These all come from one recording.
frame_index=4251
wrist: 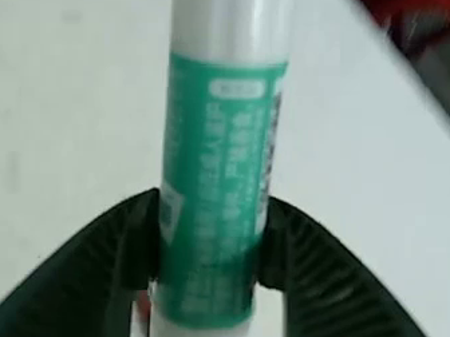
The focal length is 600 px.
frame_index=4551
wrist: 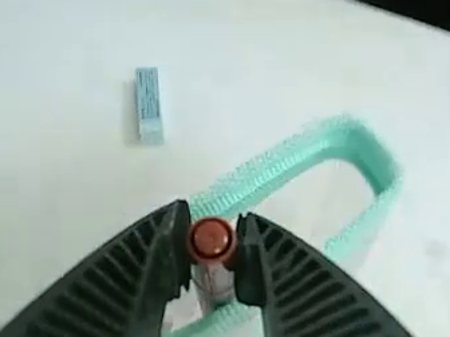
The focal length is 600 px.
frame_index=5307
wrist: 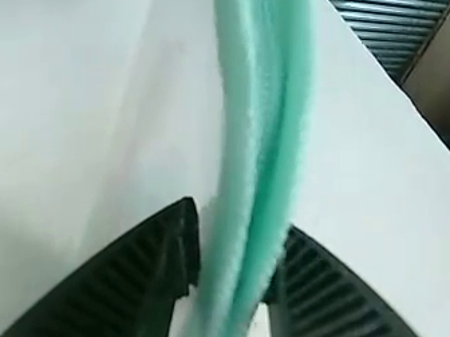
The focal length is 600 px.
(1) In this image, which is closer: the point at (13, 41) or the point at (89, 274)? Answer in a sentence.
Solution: For the point at (13, 41) versus the point at (89, 274), closer to the camera is the point at (89, 274).
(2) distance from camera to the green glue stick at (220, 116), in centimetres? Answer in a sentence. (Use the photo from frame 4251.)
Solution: Measured from the camera, the green glue stick at (220, 116) is 11.3cm away.
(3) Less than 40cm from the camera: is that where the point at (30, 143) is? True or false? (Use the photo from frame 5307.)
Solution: True.
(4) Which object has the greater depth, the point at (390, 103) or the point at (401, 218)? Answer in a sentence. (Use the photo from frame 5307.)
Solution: Comparing how far the point at (390, 103) and the point at (401, 218) are from the camera, the farther is the point at (390, 103).
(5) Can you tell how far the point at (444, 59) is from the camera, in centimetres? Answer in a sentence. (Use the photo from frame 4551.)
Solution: The estimated depth of the point at (444, 59) from the camera is 44.8cm.
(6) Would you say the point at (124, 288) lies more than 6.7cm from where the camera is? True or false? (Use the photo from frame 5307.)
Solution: True.
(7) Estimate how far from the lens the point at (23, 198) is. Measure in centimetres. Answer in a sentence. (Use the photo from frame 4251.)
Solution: In camera coordinates, the point at (23, 198) has a depth of 28.6cm.
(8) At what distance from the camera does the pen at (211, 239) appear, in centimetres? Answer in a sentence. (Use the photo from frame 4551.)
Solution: The pen at (211, 239) lies at roughly 13.4cm from the camera.
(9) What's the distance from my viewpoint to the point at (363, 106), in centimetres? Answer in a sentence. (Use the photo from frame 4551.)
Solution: Looking through the camera, the point at (363, 106) is about 42.9cm away.
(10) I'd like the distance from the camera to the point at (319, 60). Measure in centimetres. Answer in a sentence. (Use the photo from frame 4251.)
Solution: By my estimate, the point at (319, 60) is 40.5cm from the camera.
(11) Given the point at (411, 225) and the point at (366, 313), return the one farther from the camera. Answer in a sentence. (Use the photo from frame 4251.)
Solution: Of the point at (411, 225) and the point at (366, 313), the camera is farther from the point at (411, 225).
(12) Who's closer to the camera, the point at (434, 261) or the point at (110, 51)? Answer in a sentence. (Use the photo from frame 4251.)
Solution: Measured from the camera, the closer of the point at (434, 261) and the point at (110, 51) is the point at (110, 51).
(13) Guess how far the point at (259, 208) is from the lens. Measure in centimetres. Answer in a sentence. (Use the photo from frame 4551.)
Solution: The distance between the camera and the point at (259, 208) comes out to 38.9cm.
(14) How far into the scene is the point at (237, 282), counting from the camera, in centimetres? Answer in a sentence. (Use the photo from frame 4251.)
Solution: The camera is separated from the point at (237, 282) by 13.1cm.
